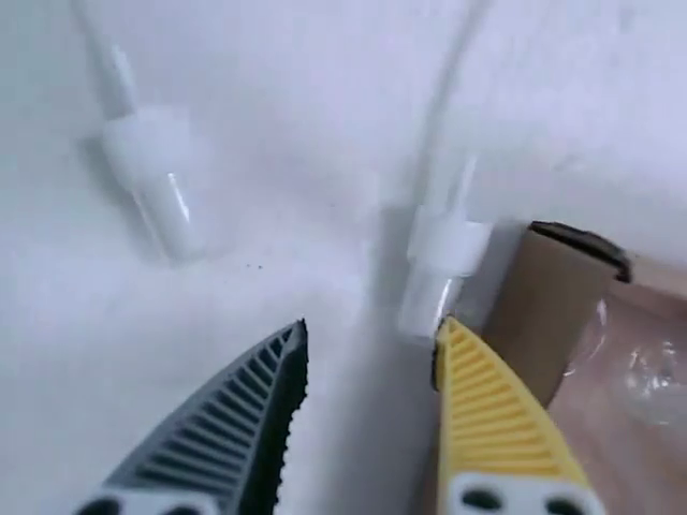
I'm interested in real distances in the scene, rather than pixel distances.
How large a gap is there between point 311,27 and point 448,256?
0.08 meters

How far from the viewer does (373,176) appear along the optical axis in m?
0.14

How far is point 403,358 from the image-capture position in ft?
0.54

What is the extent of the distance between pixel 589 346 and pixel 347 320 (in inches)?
3.23

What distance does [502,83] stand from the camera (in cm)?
14.0

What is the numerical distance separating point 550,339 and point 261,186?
92mm

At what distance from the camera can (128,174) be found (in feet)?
0.46

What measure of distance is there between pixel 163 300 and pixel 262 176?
5.0 centimetres

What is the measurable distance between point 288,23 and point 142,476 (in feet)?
0.36

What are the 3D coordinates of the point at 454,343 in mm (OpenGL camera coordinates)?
(29, -22, -119)

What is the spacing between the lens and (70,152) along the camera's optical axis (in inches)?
5.40

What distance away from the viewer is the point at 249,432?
92 mm

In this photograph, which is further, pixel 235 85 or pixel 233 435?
pixel 235 85

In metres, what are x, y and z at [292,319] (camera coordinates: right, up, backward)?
(-0.013, -0.021, -0.157)

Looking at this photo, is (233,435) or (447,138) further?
(447,138)

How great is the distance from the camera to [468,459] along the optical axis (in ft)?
0.28

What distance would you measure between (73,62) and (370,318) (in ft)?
0.37

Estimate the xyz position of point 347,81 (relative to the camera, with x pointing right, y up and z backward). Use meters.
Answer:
(0.004, 0.047, -0.134)

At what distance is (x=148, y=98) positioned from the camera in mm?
134

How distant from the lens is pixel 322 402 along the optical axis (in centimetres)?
16.8

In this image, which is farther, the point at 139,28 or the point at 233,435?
the point at 139,28
